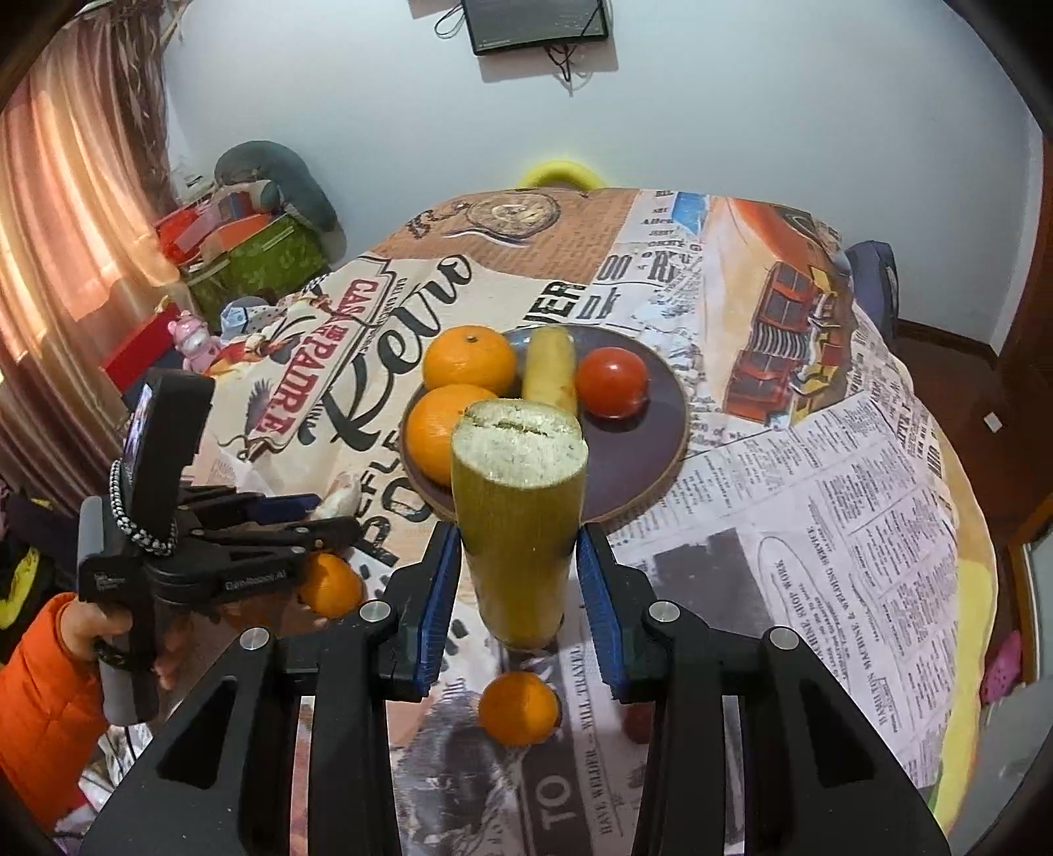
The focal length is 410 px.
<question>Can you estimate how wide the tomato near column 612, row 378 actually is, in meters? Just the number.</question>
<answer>0.046</answer>
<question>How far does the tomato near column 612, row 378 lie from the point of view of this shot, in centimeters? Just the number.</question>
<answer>24.4</answer>
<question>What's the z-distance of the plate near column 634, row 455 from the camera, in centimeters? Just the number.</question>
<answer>24.0</answer>
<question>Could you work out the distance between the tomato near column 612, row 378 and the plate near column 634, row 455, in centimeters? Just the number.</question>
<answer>4.9</answer>
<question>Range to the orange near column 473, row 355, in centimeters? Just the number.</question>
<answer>26.2</answer>
